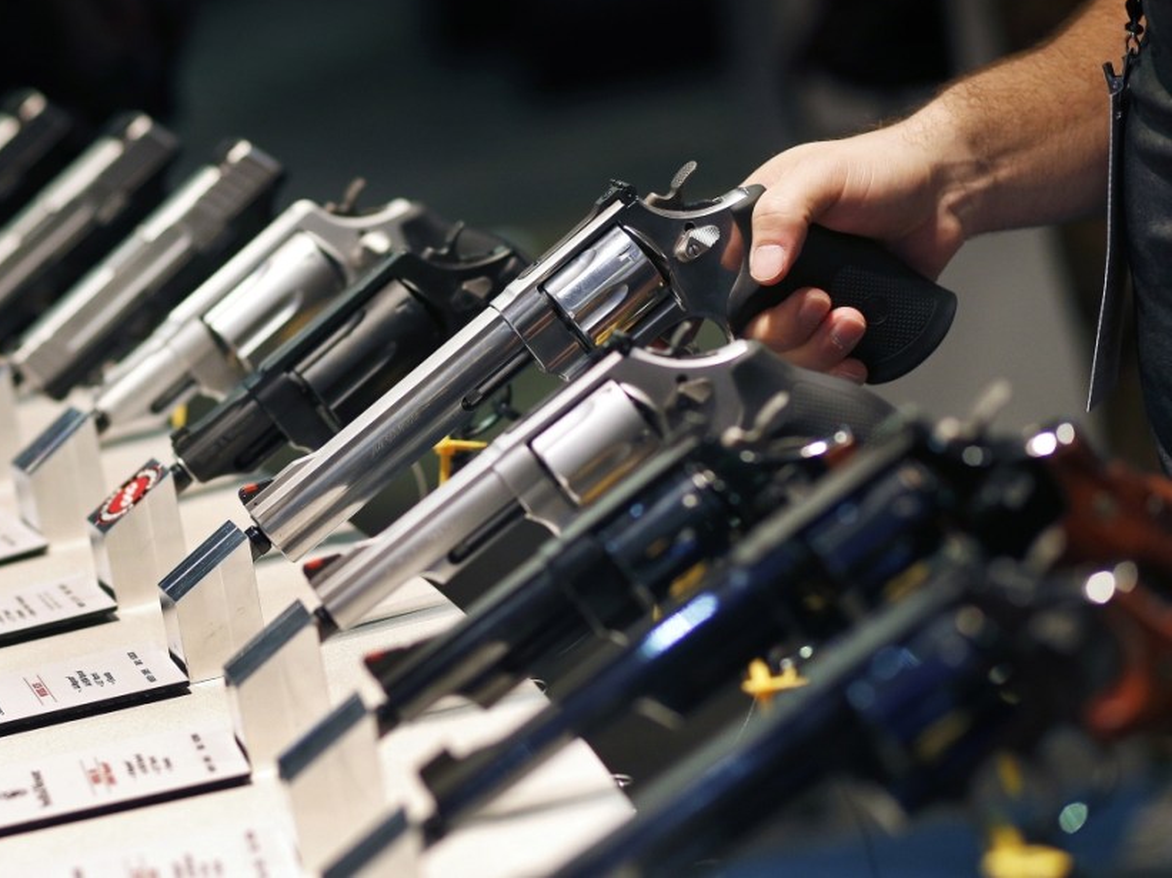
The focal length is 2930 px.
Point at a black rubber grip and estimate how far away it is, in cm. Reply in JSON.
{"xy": [860, 289], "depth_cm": 116.3}
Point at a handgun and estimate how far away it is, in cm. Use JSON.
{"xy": [577, 324], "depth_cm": 112.0}
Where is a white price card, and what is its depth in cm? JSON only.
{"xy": [104, 780], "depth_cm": 99.4}
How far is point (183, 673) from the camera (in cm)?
108.8
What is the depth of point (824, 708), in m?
0.814
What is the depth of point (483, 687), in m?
0.943
